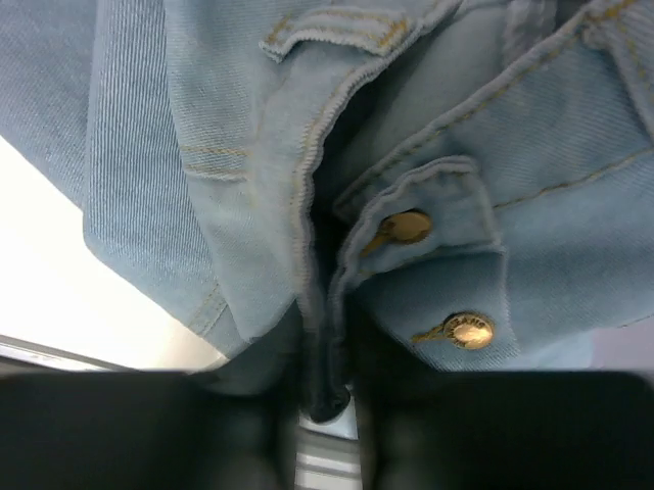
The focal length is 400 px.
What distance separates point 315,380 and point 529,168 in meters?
0.084

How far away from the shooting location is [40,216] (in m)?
0.188

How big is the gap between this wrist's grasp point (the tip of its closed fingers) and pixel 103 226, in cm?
9.6

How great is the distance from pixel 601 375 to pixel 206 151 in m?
0.135

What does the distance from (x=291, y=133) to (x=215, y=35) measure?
0.051 metres

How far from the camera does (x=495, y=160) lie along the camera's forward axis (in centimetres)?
10.9

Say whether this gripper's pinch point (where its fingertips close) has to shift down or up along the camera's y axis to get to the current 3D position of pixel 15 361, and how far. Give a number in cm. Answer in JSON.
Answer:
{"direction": "down", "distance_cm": 4.5}

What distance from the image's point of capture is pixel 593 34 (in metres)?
0.087

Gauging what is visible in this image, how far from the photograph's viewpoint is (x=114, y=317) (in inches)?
8.84

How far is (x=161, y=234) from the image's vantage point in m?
0.166

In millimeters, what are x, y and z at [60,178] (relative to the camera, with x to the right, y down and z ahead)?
(-106, -28, 155)

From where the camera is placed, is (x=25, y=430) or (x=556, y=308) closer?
(x=25, y=430)

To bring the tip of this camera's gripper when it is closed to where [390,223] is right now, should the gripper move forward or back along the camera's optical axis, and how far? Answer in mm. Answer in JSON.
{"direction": "back", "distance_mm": 30}

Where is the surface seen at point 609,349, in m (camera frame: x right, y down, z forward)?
(0.225, 0.081, 0.320)

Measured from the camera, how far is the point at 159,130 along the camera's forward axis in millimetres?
142

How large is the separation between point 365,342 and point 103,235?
0.126 meters

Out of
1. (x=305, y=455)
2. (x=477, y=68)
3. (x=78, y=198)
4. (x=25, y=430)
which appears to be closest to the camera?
(x=25, y=430)

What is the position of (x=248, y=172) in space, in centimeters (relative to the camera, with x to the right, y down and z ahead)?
(-2.8, -2.6, 13.4)

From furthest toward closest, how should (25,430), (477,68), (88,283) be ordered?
(88,283), (477,68), (25,430)

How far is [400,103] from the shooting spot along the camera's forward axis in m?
0.112

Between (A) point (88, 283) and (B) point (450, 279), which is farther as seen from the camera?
(A) point (88, 283)

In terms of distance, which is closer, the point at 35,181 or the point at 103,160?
the point at 103,160

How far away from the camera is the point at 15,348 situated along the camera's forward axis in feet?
0.732

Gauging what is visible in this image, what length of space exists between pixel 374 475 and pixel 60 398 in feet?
0.168

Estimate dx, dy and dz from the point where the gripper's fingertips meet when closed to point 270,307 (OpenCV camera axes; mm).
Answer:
(-23, 4, 12)

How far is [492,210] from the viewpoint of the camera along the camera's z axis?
11.6 cm
